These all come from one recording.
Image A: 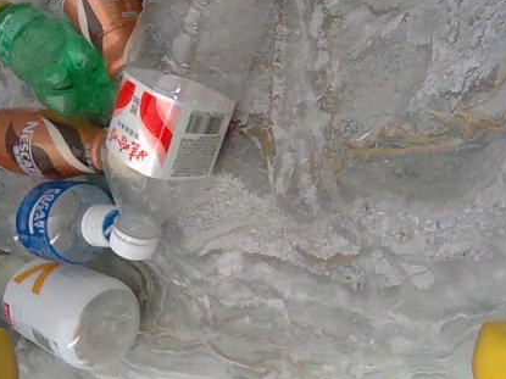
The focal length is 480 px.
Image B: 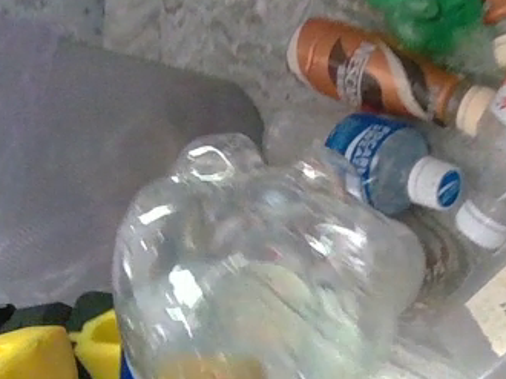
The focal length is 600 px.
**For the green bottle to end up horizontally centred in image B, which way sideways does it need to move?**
left

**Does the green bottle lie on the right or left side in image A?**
left

